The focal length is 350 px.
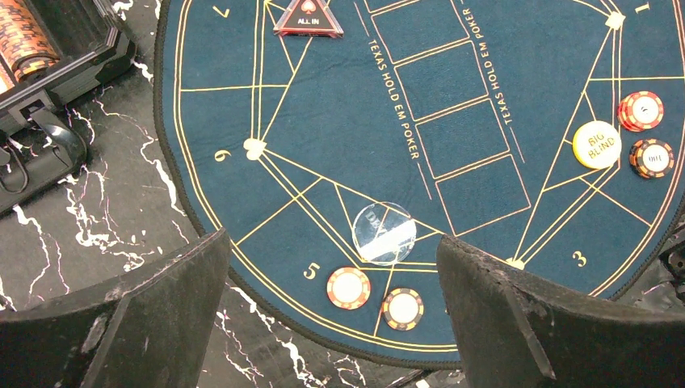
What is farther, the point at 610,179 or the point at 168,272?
the point at 610,179

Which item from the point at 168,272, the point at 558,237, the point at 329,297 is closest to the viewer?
the point at 168,272

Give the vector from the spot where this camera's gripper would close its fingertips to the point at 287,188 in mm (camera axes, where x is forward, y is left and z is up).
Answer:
(202, 46, 26)

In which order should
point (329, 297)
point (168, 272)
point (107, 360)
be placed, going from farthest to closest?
point (329, 297) > point (168, 272) > point (107, 360)

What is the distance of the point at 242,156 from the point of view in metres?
0.35

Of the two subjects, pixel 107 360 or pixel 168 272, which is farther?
pixel 168 272

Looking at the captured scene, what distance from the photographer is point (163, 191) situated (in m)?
0.35

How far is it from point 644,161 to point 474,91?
0.634 ft

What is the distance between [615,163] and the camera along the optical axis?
37.1cm

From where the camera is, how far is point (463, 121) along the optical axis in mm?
363

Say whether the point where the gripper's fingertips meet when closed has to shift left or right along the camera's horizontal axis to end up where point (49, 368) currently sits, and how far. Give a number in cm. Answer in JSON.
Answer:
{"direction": "left", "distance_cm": 4.6}

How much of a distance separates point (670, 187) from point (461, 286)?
40.8 cm

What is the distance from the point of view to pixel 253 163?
35.1 cm

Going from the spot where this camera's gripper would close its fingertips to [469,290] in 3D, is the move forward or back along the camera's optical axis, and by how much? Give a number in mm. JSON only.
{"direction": "back", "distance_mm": 37}

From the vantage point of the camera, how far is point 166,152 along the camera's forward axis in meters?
0.35

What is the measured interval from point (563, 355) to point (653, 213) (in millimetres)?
426

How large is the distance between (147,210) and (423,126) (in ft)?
0.96

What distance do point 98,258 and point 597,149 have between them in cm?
52.6

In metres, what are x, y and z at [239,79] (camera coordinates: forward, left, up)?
(0.353, 0.098, 0.119)

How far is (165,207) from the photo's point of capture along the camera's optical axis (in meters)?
0.35

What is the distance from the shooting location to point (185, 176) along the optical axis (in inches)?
13.68

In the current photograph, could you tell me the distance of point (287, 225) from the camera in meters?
0.35

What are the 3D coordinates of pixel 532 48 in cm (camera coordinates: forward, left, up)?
(36.9, -21.0, 16.0)

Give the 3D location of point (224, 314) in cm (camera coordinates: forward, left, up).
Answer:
(35.0, 11.2, -11.7)

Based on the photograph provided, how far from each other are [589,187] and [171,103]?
17.44 inches

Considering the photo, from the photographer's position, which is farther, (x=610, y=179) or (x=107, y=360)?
(x=610, y=179)

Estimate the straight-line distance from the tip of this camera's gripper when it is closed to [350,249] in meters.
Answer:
0.21
